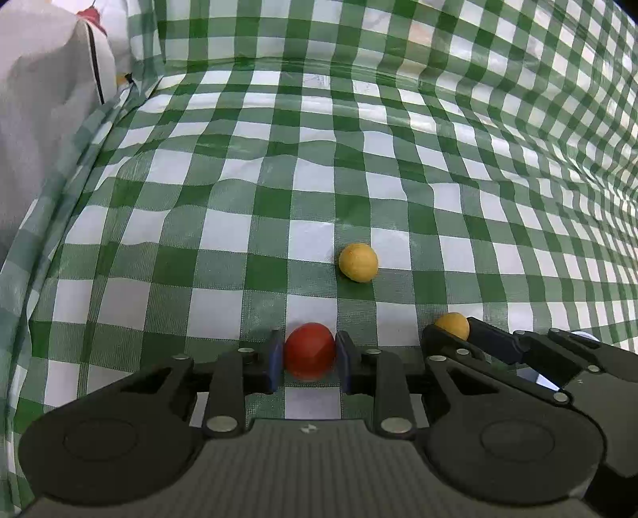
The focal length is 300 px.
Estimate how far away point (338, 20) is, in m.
0.265
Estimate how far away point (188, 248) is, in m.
0.188
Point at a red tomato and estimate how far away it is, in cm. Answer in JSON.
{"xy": [309, 351], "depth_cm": 14.1}
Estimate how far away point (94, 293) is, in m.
0.158
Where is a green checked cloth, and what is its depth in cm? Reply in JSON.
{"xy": [466, 139], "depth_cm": 30.2}
